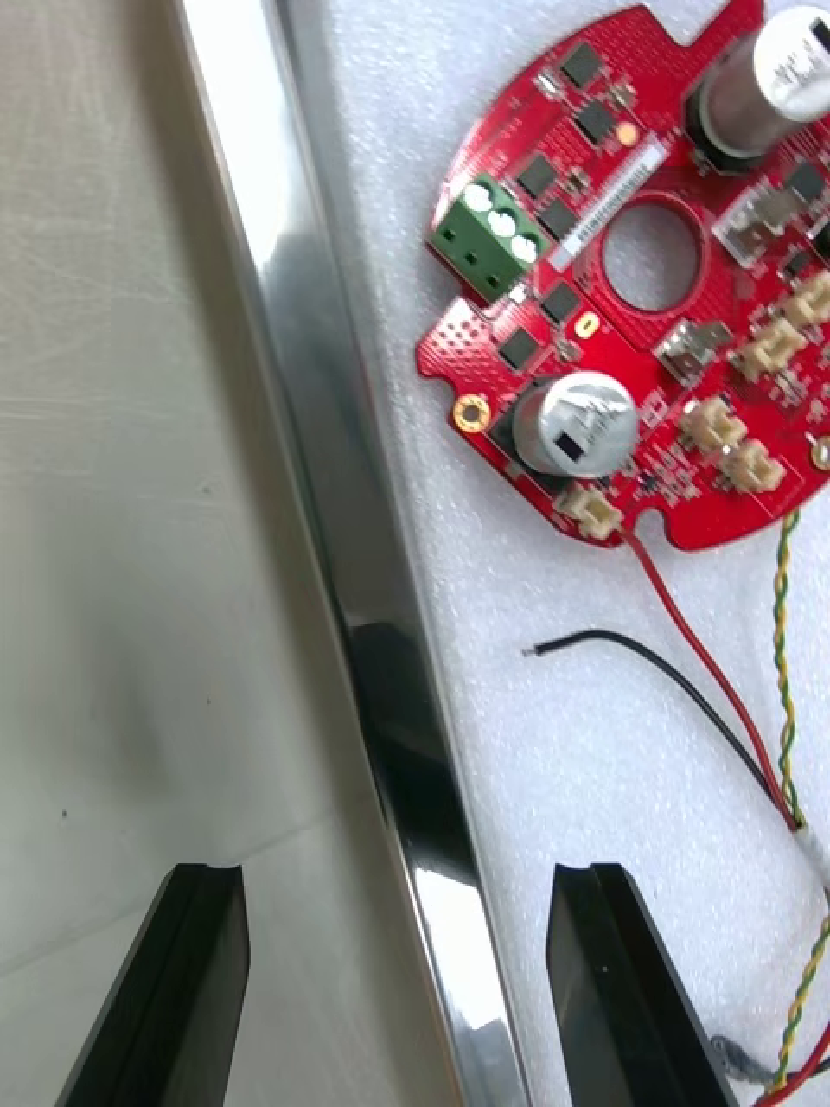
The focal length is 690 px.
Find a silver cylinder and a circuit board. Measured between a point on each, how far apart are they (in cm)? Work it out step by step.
Silver cylinder: at (574, 424), depth ≈ 11.8 cm
Circuit board: at (734, 405), depth ≈ 13.8 cm
Gap across the image ≈ 3.8 cm
Depth gap = 13.8 − 11.8 = 2.0 cm
Distance = √(gap across the image² + depth gap²) = √(3.8² + 2.0²) = 4.3 cm
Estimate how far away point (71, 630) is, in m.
0.106
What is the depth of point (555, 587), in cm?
13.9
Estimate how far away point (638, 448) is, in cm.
13.5
